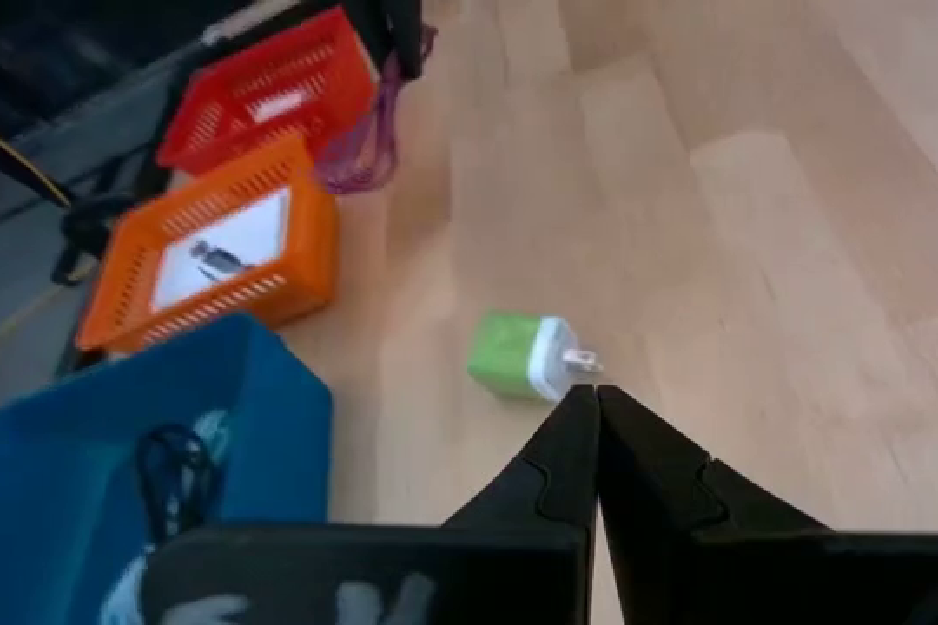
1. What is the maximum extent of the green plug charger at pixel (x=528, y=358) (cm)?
6
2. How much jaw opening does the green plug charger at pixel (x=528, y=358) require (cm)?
4
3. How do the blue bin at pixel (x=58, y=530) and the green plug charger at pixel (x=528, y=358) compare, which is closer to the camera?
green plug charger
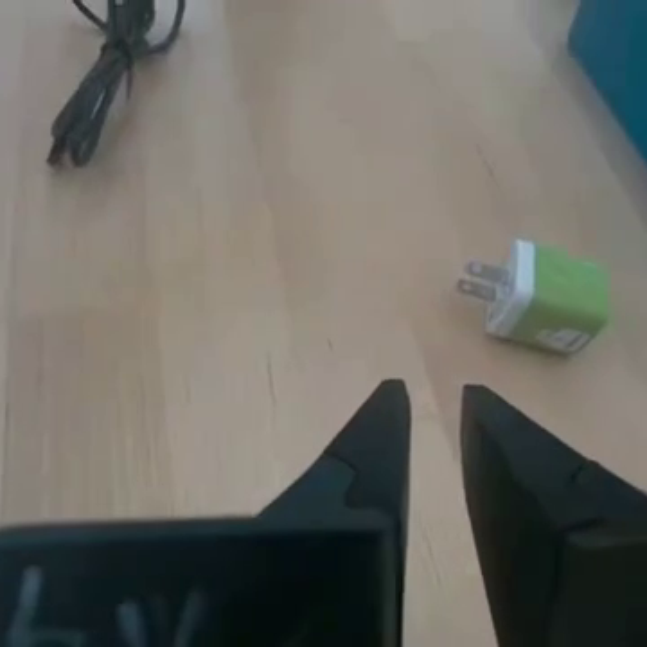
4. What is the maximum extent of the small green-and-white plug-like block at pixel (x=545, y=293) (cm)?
6
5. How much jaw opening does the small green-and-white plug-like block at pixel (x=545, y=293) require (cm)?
4
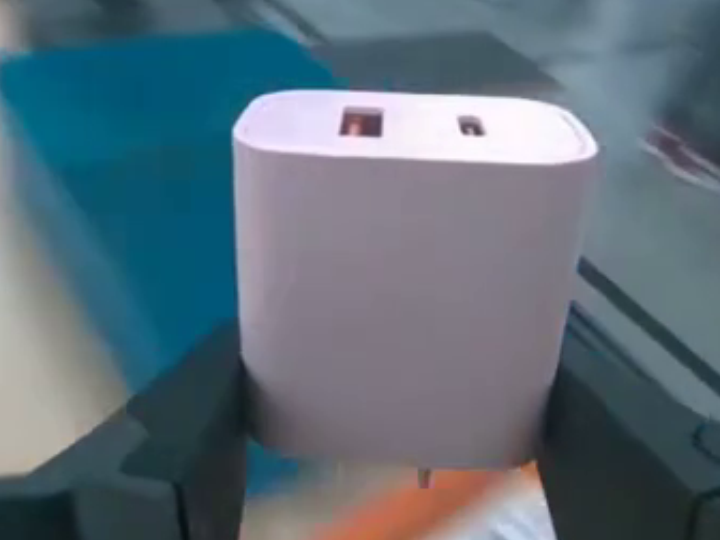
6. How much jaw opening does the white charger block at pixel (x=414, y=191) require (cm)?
4
